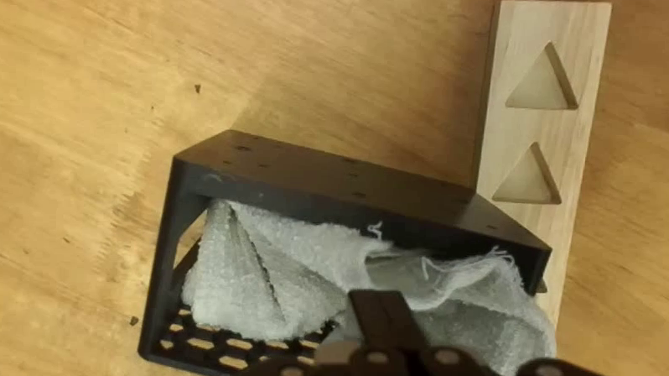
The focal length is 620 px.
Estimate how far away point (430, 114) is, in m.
0.33
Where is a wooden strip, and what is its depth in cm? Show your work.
Location: (548, 44)
Opposite edges: (480, 147), (583, 163)
Size in the image = sqrt((583 - 480)**2 + (163 - 147)**2) = 104 px
Actual size ~ 5.2 cm
Depth = focal length * actual size / size in the image = 620 * 5.2 / 104 = 31.0 cm
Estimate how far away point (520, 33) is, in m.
0.30
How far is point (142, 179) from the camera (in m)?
0.35
